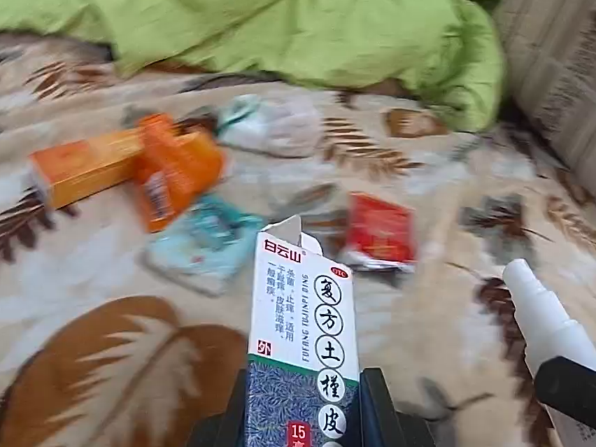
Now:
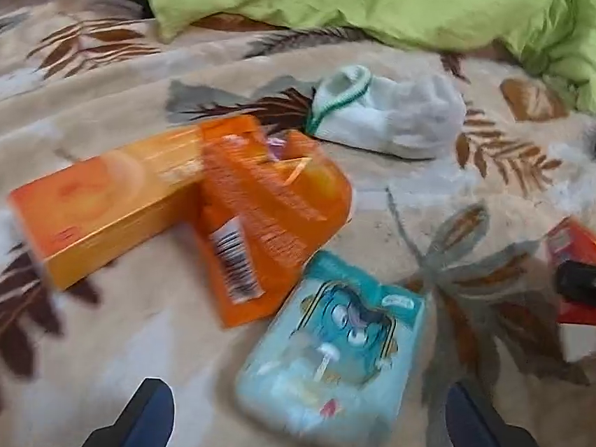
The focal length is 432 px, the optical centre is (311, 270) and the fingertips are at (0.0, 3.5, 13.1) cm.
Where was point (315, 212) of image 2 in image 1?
[199, 165]
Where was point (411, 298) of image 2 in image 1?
[259, 218]
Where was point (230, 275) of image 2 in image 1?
[153, 205]
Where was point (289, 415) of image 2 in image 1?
[175, 264]
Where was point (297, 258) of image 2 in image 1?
[189, 190]
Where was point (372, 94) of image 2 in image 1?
[259, 113]
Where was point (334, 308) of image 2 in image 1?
[208, 217]
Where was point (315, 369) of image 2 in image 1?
[191, 242]
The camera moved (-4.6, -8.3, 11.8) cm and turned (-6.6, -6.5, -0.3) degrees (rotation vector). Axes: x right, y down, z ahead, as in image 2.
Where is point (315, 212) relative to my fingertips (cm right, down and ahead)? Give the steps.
Same point in image 1: (199, 165)
Lens distortion: too large to triangulate
Depth by eye ≈ 15.9 cm
Right of the camera = (x − centre x) × depth ÷ focal length = (315 − 311) × 15.9 ÷ 432 = 0.1 cm
Down from the camera = (y − centre y) × depth ÷ focal length = (212 − 270) × 15.9 ÷ 432 = -2.1 cm
Offset = (right, down, depth) − fingertips = (0.1, -2.1, 15.9) − (0.0, 3.5, 13.1) = (0.1, -5.6, 2.8) cm
Between the fingers? no
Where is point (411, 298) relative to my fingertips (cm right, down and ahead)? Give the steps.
Same point in image 1: (259, 218)
Lens distortion: small
Without the rotation = (259, 218) rotated by (6.6, 6.5, 0.3) degrees = (308, 167)
Parallax in y = 167 − 298 = -131 px
Pixels from centre = 167 − 270 = -103 px
Depth = (focal length × move down − pixels from centre × move ahead) ÷ parallax = (432 × (-8.3) − (-103) × 11.8) ÷ (-131) = (-3585.6 − (-1215.4)) ÷ (-131) = -2370.2 ÷ (-131) = 18.1 cm
Right of the camera = (x − centre x) × depth ÷ focal length = (411 − 311) × 18.1 ÷ 432 = 4.2 cm
Down from the camera = (y − centre y) × depth ÷ focal length = (298 − 270) × 18.1 ÷ 432 = 1.2 cm
Offset = (right, down, depth) − fingertips = (4.2, 1.2, 18.1) − (0.0, 3.5, 13.1) = (4.2, -2.3, 5.0) cm
Between the fingers? no
